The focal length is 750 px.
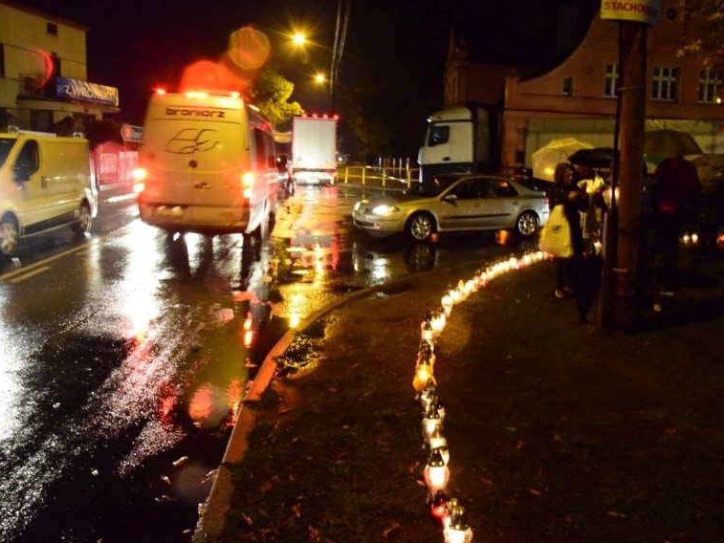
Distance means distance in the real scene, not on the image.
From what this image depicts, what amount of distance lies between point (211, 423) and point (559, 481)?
269 centimetres

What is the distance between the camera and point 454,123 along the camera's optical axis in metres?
27.4

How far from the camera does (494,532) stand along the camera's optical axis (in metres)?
3.95

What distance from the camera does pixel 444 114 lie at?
90.5ft

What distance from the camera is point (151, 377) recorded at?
6.79 m

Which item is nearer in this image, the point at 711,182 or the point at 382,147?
the point at 711,182

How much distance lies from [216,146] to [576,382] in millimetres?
8468

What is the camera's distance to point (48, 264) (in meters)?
12.4

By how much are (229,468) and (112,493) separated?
719 mm

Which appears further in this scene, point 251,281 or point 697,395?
point 251,281

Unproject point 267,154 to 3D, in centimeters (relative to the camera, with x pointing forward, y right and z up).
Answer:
(1552, -197, 244)

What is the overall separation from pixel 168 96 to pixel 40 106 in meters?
28.2

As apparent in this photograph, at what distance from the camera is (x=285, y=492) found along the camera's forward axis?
441 centimetres

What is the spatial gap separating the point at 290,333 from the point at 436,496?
13.7 feet

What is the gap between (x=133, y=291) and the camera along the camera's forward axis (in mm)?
10362

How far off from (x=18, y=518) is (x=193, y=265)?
8504mm

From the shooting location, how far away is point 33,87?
124 ft

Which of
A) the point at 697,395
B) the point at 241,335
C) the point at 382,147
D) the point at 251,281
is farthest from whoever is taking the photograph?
the point at 382,147

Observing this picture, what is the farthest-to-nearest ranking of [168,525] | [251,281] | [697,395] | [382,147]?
1. [382,147]
2. [251,281]
3. [697,395]
4. [168,525]

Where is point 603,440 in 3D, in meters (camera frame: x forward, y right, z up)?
(5.04, 1.64, -1.14)

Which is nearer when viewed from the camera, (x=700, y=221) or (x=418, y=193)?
(x=700, y=221)

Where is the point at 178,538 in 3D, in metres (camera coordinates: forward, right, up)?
(4.11, -1.01, -1.47)

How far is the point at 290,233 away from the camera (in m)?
17.4
